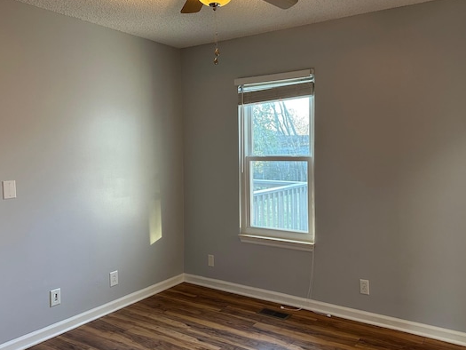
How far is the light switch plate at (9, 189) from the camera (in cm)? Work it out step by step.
Edges: (9, 180), (9, 199)
Real size ~ 12.8 cm
Size in pixels = 199 - 180 = 19 px
Focal length ~ 390 px
Distance = focal length * real size / size in pixels = 390 * 12.8 / 19 = 262.7 cm
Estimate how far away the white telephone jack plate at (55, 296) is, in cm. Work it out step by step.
Edges: (55, 288), (55, 306)
Real size ~ 12.8 cm
Size in pixels = 306 - 288 = 18 px
Distance = focal length * real size / size in pixels = 390 * 12.8 / 18 = 277.3 cm
